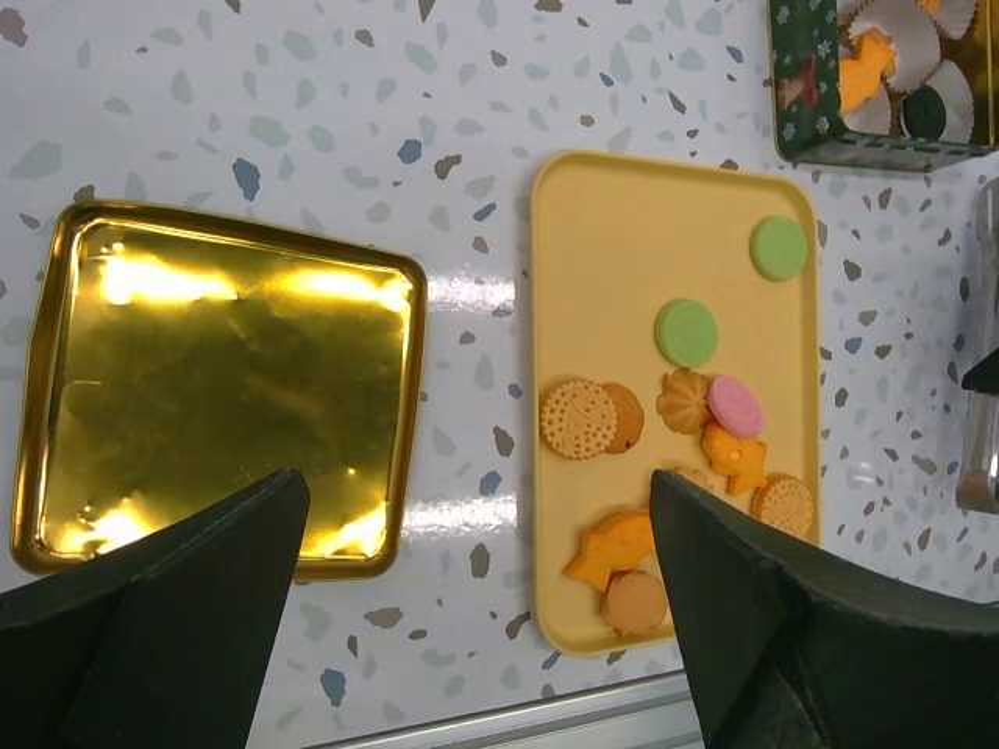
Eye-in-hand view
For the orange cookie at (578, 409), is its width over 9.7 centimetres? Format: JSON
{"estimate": false}

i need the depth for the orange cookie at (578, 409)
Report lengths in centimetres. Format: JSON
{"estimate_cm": 35.9}

